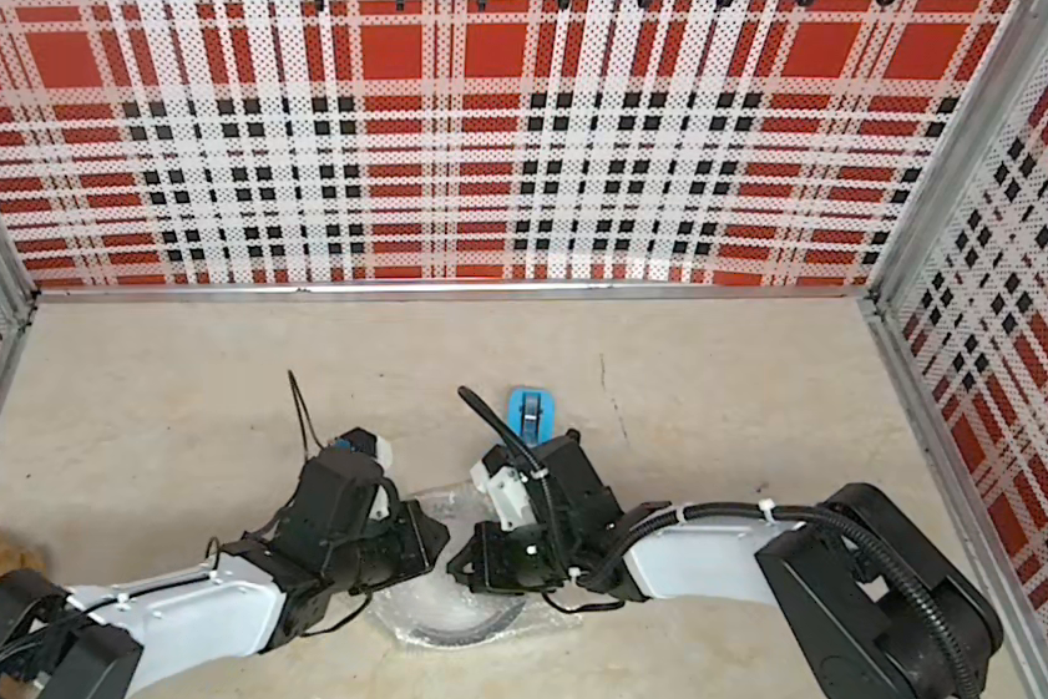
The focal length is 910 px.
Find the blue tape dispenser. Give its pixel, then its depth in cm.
(531, 414), 104.6 cm
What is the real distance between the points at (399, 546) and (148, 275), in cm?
65.3
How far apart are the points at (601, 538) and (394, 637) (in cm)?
26.6
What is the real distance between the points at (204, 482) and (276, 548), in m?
0.335
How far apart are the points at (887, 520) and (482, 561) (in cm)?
38.8
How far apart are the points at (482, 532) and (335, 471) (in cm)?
20.9
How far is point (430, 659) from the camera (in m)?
0.910
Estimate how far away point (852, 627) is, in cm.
51.5
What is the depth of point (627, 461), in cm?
107.0
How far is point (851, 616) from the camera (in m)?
0.519
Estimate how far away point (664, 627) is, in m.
0.933
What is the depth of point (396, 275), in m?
1.284
